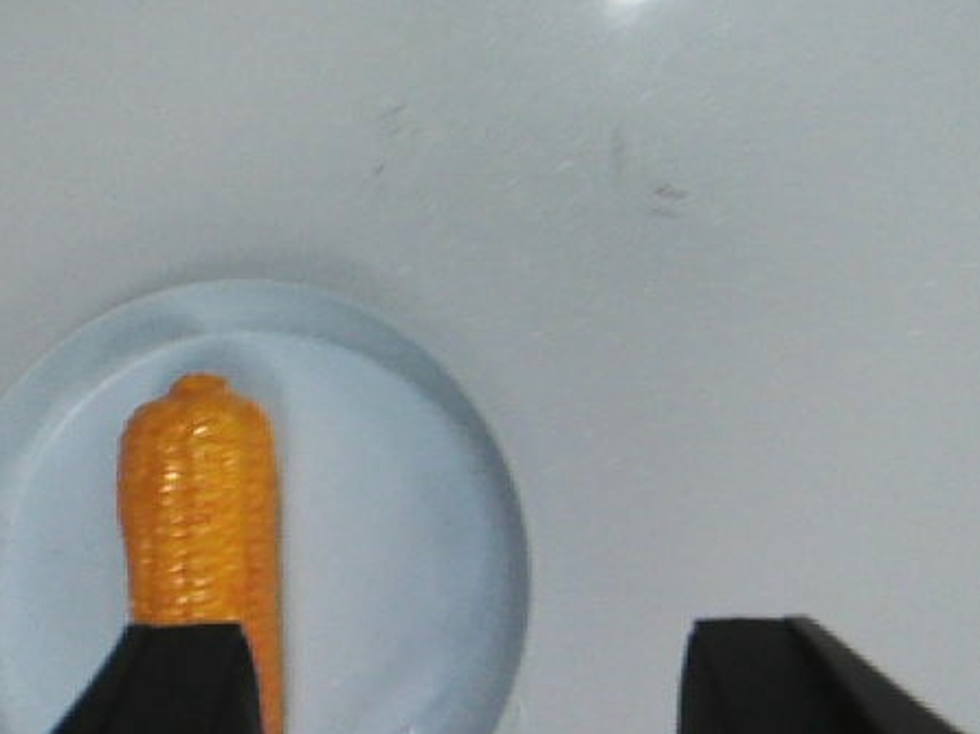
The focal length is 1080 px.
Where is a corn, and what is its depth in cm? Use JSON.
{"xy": [198, 486], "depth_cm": 29.9}
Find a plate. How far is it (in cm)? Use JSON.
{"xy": [403, 548], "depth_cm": 33.5}
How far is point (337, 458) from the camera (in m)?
0.340
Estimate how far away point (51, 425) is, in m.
0.346
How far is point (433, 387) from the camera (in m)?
0.338
